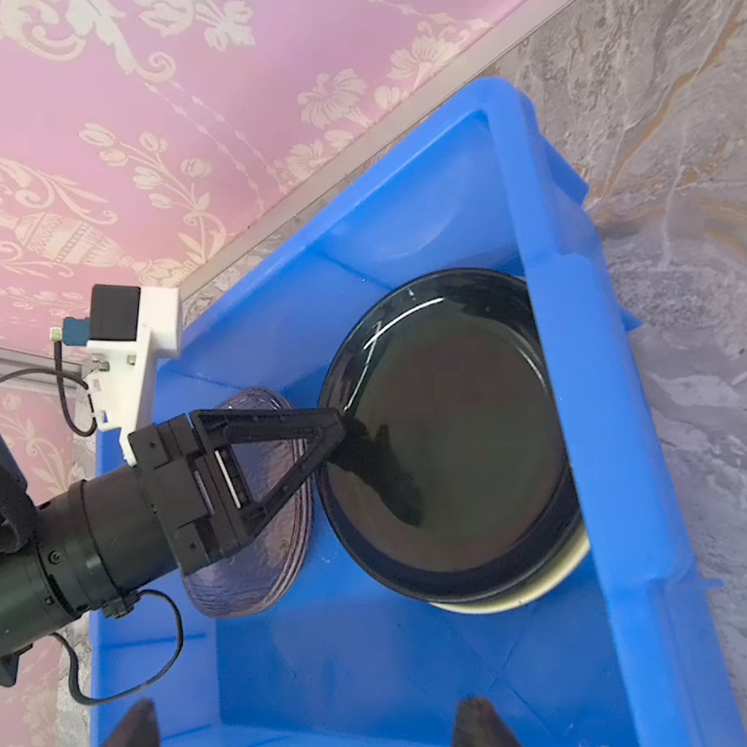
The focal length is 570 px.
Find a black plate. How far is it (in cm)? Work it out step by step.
Location: (447, 481)
Edge pixels: (400, 288), (472, 602)
Size in the image = √((472 - 400)² + (602 - 288)²) = 322 px
Real size ≈ 14.5 cm
Distance = focal length × real size / size in the image = 570 × 14.5 / 322 = 25.7 cm
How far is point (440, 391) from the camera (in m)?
0.277
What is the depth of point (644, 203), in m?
0.250
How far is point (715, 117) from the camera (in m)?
0.233
